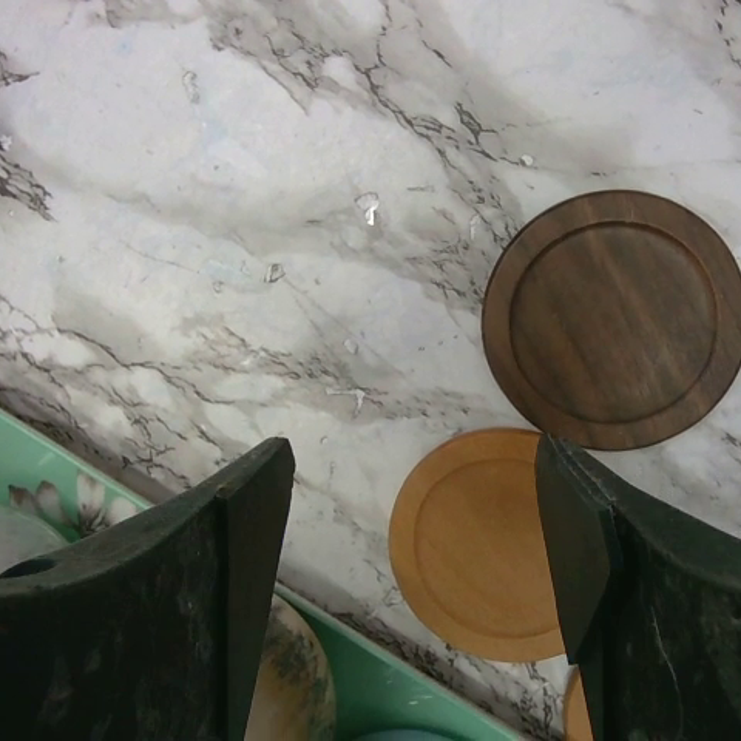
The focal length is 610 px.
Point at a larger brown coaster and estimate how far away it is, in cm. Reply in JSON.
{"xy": [618, 309], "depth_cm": 20.9}
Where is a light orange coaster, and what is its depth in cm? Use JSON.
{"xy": [466, 544], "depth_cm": 22.8}
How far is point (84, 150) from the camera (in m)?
0.245
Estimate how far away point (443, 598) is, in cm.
23.2
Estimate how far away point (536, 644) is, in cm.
22.8
